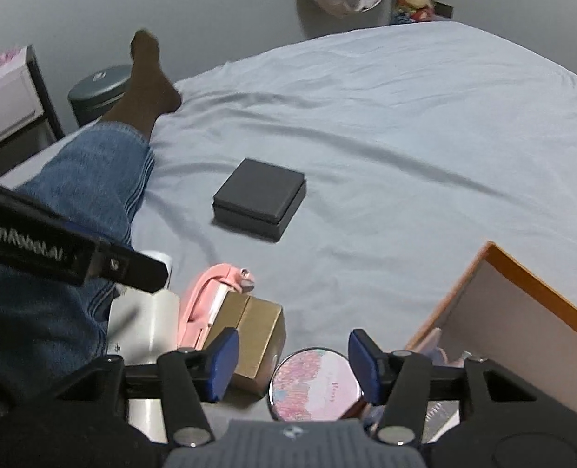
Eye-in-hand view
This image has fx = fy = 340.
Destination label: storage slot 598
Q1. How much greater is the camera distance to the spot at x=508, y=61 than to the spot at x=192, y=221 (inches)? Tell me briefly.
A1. About 12.9 in further away.

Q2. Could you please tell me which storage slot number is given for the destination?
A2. The destination is storage slot 598.

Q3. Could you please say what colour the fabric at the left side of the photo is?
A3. The fabric at the left is blue.

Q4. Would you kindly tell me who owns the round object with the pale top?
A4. I'm sorry, but I can't tell who owns it from the photo.

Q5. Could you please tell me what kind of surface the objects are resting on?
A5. A pale, light grey tabletop.

